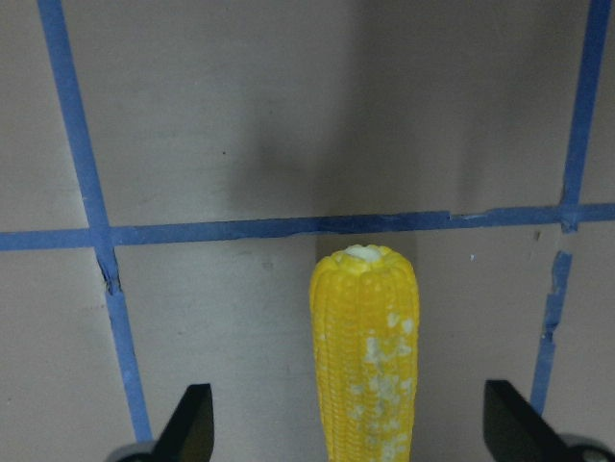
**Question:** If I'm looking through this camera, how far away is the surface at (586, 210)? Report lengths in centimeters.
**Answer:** approximately 23 cm

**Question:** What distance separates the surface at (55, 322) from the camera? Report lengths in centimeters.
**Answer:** approximately 24 cm

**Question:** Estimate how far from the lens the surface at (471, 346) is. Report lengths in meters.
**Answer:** approximately 0.25 m

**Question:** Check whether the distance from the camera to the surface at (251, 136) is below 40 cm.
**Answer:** yes

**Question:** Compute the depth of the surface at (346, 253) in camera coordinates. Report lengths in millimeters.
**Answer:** approximately 206 mm

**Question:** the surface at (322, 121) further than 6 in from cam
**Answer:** yes

